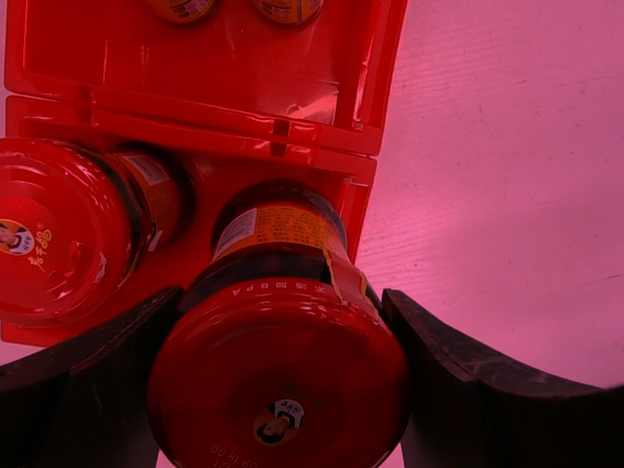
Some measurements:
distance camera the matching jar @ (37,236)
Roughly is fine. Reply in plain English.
14 cm, roughly.
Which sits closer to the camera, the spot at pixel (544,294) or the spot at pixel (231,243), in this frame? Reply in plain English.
That's the spot at pixel (231,243).
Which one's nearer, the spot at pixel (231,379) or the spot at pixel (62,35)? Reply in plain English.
The spot at pixel (231,379) is in front.
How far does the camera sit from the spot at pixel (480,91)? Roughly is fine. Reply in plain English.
28 cm from the camera.
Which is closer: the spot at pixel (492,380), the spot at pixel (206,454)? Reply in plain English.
I'd say the spot at pixel (492,380).
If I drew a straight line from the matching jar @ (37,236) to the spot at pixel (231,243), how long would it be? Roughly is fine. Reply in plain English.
Estimated: 7 cm.
